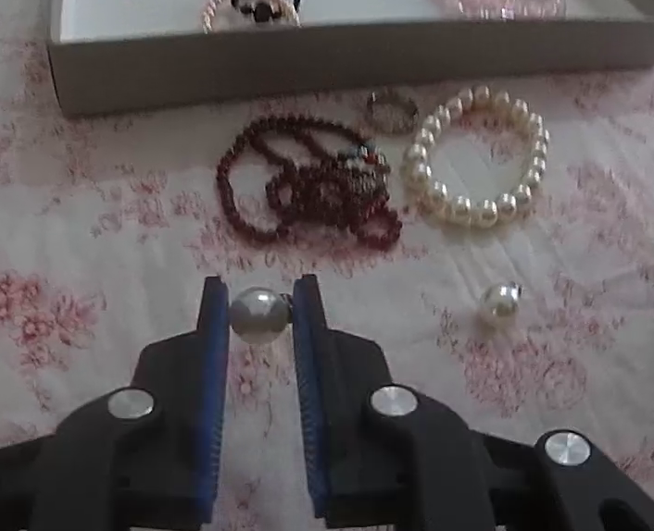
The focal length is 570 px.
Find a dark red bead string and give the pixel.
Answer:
(310, 191)

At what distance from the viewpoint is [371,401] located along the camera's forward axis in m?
0.08

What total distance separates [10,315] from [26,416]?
0.03 m

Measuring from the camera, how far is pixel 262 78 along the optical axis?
0.21 meters

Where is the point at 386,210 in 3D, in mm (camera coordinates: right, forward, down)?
(20, 193, -18)

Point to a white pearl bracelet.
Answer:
[459,210]

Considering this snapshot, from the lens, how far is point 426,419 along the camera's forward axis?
0.08m

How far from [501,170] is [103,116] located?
0.513ft

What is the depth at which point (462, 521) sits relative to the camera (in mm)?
60

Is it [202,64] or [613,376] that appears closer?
[613,376]

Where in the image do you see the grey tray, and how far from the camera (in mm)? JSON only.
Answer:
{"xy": [357, 76], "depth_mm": 223}

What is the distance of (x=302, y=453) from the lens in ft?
0.47

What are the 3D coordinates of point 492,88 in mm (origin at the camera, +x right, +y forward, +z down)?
(78, 245, -78)

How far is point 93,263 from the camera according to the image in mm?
164

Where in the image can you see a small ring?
(391, 110)

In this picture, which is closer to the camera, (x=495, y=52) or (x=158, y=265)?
(x=158, y=265)

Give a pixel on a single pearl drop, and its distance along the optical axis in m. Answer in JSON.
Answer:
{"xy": [261, 321], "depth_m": 0.125}

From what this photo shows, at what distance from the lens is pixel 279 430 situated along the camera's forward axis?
0.476ft

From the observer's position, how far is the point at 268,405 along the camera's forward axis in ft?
0.49

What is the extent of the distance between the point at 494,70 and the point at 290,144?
0.11 m

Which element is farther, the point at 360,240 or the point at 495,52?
the point at 495,52

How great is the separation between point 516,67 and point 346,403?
0.22 m
